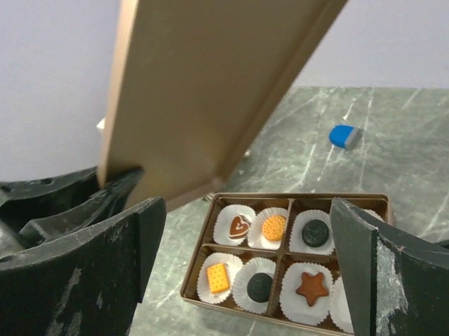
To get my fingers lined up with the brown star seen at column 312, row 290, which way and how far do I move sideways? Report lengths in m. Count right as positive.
+0.085

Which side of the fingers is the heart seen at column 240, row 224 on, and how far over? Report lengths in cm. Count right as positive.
-3.1

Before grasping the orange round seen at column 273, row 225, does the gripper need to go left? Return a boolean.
false

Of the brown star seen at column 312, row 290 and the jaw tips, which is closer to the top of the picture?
the jaw tips

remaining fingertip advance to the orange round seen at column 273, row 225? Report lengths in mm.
188

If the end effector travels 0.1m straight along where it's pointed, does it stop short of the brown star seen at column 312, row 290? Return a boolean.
false

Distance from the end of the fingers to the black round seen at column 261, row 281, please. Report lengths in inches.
15.1

